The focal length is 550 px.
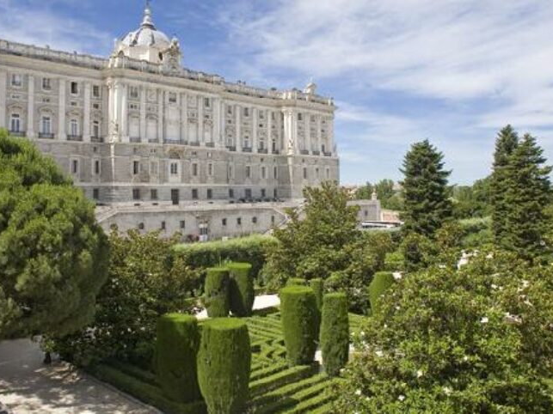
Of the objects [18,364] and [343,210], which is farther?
[343,210]

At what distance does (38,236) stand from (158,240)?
5231 millimetres

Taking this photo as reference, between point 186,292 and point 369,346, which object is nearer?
point 369,346

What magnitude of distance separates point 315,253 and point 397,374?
13.7 m

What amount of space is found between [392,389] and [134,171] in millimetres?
43487

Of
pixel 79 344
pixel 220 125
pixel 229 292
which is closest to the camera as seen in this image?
pixel 79 344

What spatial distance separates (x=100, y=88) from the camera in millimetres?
49208

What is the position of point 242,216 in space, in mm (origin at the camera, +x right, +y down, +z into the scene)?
(-2762, 752, 45901)

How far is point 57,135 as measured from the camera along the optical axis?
152ft

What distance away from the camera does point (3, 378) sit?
1477 centimetres

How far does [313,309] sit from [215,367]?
4.97 m

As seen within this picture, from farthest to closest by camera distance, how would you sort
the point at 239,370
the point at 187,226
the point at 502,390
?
1. the point at 187,226
2. the point at 239,370
3. the point at 502,390

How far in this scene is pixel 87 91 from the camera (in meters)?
48.0

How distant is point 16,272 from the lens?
10.5m

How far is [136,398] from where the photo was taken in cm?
1330

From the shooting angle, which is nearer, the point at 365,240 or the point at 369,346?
the point at 369,346

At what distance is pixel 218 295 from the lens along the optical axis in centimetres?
2071

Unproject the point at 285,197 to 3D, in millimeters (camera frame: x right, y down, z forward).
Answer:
(1032, -1043, 62914)

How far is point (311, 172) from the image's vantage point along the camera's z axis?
65.2 m

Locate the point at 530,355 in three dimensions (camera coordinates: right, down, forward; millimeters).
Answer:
(4207, 2463, 8763)

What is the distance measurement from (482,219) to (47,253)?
45786 millimetres

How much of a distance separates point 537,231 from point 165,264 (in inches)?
817

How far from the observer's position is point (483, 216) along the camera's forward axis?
5702 cm
